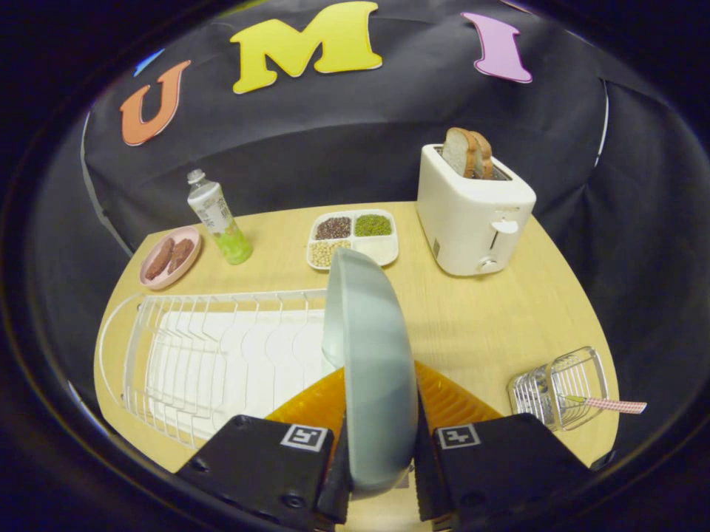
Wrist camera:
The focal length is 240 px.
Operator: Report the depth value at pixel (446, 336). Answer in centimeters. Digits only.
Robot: 29.5
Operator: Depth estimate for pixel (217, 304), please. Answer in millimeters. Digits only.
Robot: 363
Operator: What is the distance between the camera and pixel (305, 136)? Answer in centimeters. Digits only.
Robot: 47.8
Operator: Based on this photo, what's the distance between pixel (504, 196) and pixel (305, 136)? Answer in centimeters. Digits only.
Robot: 46.2
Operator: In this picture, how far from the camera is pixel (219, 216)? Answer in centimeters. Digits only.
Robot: 34.6
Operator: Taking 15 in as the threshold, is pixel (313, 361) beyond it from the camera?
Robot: No.
